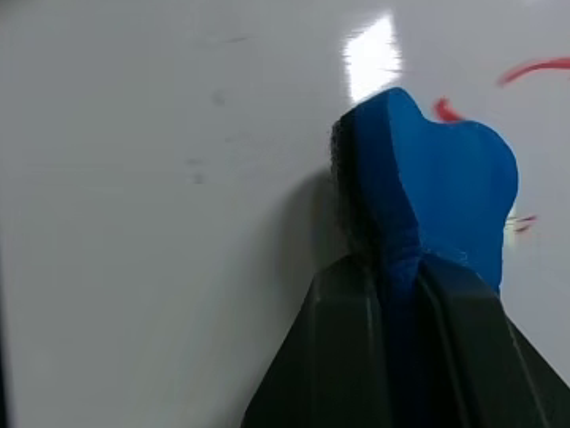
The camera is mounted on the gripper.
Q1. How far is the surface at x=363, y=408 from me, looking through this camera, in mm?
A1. 63 mm

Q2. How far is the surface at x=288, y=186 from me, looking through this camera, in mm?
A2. 126 mm

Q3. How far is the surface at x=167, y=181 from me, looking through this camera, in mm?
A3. 126 mm

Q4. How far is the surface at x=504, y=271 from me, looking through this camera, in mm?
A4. 125 mm

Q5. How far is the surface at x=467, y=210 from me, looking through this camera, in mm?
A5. 107 mm

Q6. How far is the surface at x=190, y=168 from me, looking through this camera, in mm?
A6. 126 mm

